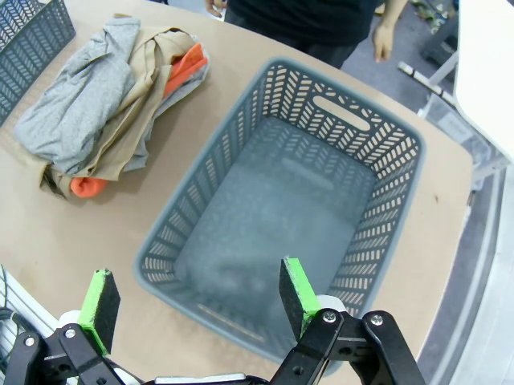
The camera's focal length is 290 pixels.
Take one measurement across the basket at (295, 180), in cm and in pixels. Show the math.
Real size ≈ 22.3 cm
Edge pixels: (195, 159), (386, 270)
Apparent size = √((386 - 195)² + (270 - 159)²) = 221 px
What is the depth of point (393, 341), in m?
0.08
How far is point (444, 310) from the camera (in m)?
1.19
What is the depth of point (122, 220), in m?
0.39
